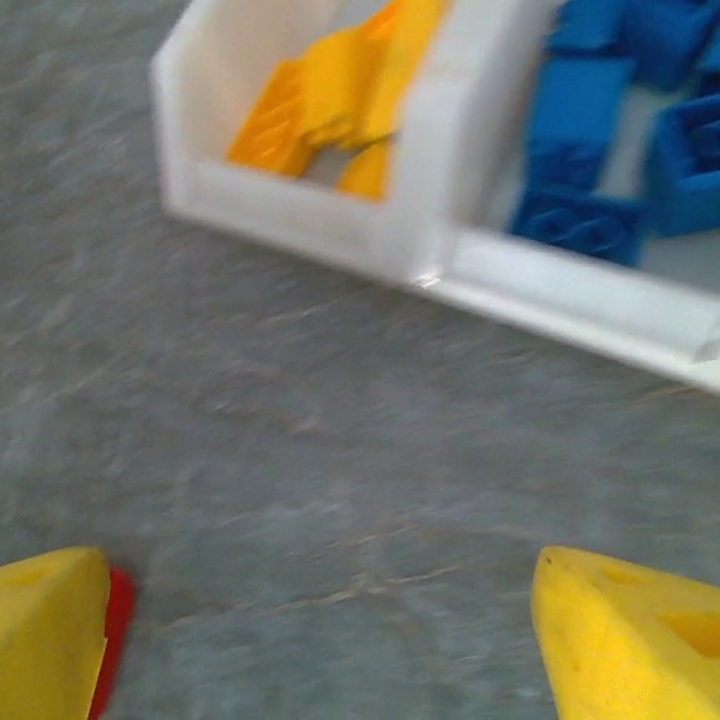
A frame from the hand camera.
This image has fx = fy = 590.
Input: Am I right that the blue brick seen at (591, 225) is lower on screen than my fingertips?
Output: No.
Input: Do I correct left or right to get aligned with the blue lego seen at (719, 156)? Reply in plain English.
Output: right
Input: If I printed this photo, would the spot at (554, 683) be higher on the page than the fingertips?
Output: No.
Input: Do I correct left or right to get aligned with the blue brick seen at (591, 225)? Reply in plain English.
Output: right
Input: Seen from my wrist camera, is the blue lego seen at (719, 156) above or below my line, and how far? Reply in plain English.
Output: Estimate: 4.7 cm up.
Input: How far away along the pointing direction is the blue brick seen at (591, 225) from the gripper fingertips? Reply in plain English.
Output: That'd be 15.1 cm.
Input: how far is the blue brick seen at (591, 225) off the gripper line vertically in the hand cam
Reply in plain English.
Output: 2.0 cm up.
